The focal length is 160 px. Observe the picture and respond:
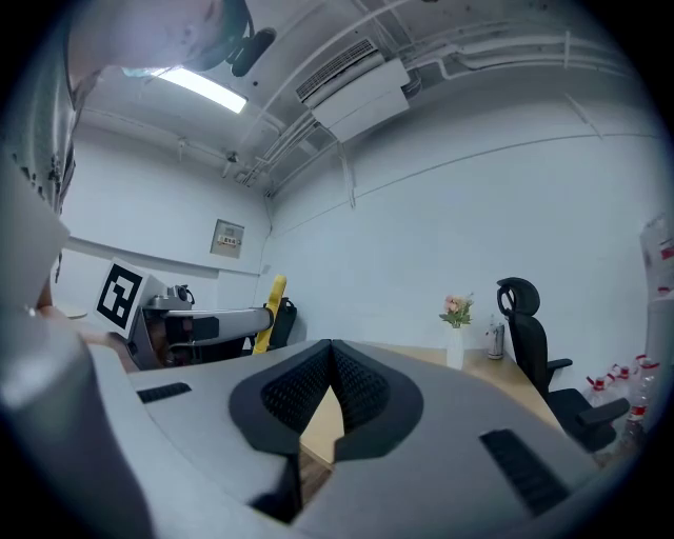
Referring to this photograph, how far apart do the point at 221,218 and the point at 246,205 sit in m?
0.519

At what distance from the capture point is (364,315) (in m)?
1.318

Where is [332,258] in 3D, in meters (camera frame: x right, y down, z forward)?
(-0.028, -0.041, 1.683)

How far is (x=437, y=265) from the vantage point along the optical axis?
1.019 metres

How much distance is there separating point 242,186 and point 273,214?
755mm

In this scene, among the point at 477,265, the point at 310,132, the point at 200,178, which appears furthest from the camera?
the point at 200,178

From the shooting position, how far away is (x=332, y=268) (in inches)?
65.24

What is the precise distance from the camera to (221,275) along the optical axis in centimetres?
210.4

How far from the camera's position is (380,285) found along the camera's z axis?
1.281m

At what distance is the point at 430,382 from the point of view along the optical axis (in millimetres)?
54

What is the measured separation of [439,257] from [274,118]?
247.3cm

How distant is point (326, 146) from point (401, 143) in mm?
1017

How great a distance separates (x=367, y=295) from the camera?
134.6cm

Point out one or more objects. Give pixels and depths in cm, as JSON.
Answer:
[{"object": "knife", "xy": [277, 288], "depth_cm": 16.8}]

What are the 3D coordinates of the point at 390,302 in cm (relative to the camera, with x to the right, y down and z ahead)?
(43.7, 32.0, 120.0)

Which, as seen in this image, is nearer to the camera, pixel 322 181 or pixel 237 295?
pixel 322 181

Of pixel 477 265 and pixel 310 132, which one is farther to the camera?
pixel 310 132

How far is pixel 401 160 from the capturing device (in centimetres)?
133.7
